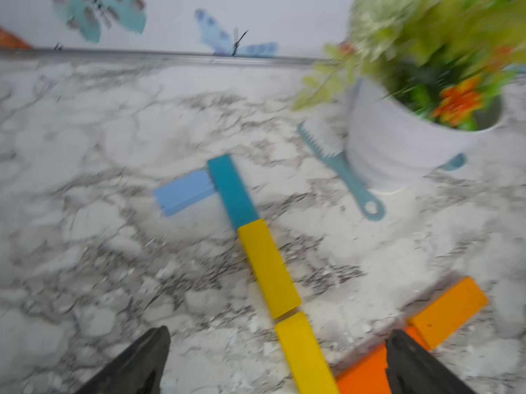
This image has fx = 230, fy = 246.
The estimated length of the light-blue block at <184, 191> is 2.3 in.
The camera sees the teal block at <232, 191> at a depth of 10.1 in.
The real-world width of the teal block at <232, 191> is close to 1.1 in.
